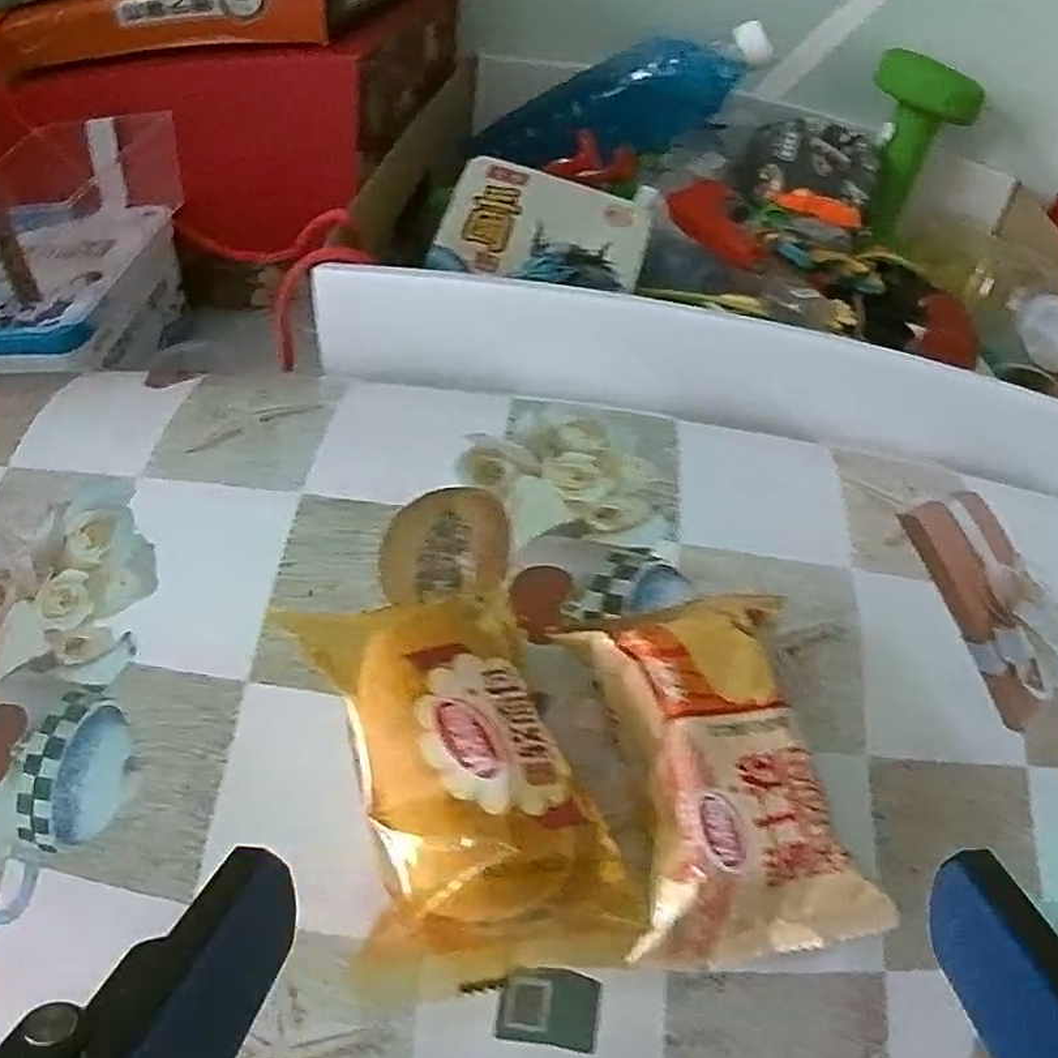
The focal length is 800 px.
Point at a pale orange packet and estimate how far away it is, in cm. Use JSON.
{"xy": [736, 782], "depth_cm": 17.7}
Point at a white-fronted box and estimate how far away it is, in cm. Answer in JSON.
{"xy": [742, 377], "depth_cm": 29.4}
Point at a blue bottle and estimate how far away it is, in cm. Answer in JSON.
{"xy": [625, 90], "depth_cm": 39.6}
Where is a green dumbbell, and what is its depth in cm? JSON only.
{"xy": [925, 116], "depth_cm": 40.6}
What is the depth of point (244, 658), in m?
0.214
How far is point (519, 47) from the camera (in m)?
0.438
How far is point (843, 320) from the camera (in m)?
0.406
